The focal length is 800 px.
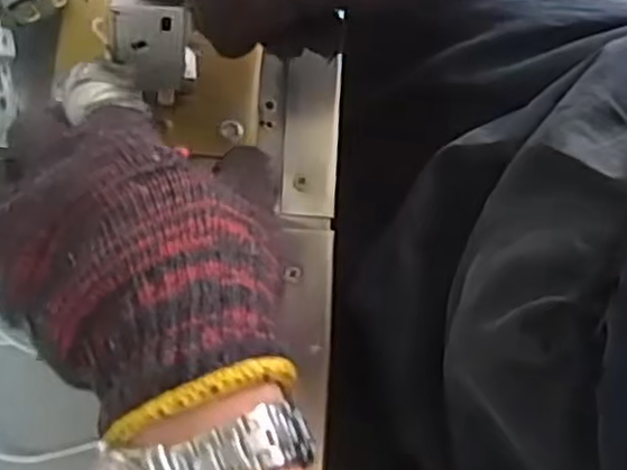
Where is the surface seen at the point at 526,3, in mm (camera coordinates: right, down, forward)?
(127, -139, 471)

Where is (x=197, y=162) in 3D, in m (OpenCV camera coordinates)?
(-0.055, -0.035, 0.379)

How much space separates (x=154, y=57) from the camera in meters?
0.328

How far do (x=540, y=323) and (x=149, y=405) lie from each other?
0.192 m

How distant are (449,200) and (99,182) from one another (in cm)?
23.6

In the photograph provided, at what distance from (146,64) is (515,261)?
191 mm

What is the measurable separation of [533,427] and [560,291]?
6.0 centimetres

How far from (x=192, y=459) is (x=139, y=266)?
0.062 metres

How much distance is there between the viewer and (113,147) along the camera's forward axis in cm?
27.8

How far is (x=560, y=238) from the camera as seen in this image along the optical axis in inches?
14.67

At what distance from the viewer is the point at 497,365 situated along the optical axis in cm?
37.2

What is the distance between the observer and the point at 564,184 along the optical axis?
0.389 metres

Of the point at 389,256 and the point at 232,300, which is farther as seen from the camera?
the point at 389,256

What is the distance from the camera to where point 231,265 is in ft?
0.878

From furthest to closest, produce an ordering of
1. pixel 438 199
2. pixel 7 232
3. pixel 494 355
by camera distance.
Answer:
pixel 438 199 → pixel 494 355 → pixel 7 232

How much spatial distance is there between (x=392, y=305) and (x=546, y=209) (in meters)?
0.108

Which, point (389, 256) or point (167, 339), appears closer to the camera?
point (167, 339)

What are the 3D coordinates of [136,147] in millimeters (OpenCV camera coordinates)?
(-63, -31, 280)

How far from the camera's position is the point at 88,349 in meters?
0.271

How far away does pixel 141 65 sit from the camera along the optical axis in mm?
331

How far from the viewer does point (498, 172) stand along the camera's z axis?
0.444 metres

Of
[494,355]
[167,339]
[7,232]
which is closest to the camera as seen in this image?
[167,339]
